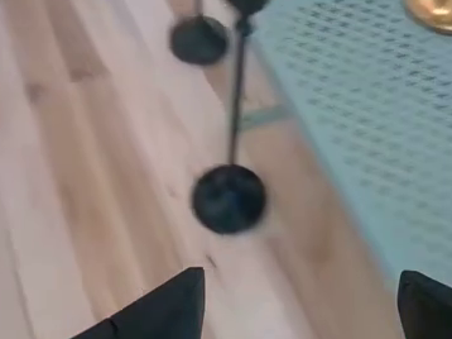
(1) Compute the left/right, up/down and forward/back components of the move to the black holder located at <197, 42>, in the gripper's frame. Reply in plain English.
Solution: Measured from the fingertips in the tool frame, the black holder located at <197, 42> lies 3.2 in to the left, 2.9 in up and 14.9 in forward.
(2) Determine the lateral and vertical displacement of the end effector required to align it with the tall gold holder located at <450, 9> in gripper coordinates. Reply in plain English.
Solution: To center the tall gold holder located at <450, 9> on the tool axis, the gripper moves 4.9 in to the right and 3.6 in up.
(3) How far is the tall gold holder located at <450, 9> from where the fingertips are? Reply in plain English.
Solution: Straight-line range from the fingertips to the tall gold holder located at <450, 9>: 11.1 in.
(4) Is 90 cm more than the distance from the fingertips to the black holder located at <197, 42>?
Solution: yes
